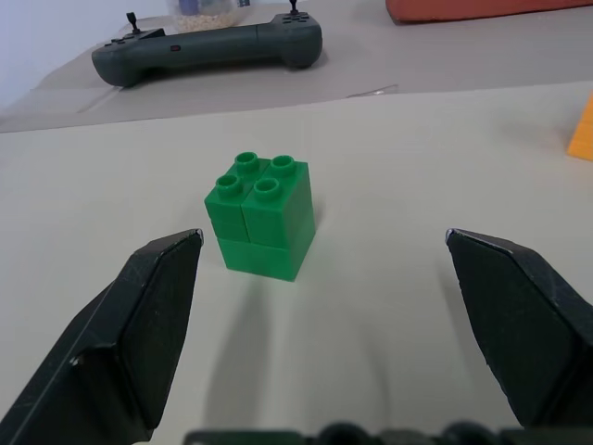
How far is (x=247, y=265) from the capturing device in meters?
0.157

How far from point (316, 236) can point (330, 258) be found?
0.015 m

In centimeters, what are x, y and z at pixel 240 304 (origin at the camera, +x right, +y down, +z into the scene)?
(-2.2, 3.2, 14.7)

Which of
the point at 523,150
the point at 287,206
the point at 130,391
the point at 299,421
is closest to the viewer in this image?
the point at 130,391

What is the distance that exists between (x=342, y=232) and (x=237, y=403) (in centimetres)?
8.6

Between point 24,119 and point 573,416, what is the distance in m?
0.463

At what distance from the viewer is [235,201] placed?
0.140 m

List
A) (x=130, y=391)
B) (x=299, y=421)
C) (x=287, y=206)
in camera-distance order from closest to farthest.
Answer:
(x=130, y=391), (x=299, y=421), (x=287, y=206)

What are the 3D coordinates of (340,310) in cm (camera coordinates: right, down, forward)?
(1.7, 3.2, 13.7)

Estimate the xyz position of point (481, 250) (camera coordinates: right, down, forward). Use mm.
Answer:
(44, 6, 86)

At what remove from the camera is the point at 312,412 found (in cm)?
11.0

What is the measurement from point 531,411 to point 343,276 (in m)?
0.086

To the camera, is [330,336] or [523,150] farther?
[523,150]

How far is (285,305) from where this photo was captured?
14.4 centimetres

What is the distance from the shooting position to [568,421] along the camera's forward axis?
0.061 metres

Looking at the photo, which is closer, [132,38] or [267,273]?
[267,273]

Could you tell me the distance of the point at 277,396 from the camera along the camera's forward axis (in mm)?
115

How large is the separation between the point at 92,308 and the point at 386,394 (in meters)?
0.086

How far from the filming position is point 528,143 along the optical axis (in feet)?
0.665

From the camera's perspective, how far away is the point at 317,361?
0.122m

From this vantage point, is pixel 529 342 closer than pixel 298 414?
Yes

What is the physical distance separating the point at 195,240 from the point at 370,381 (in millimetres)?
69

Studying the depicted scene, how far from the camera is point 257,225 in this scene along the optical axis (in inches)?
5.54
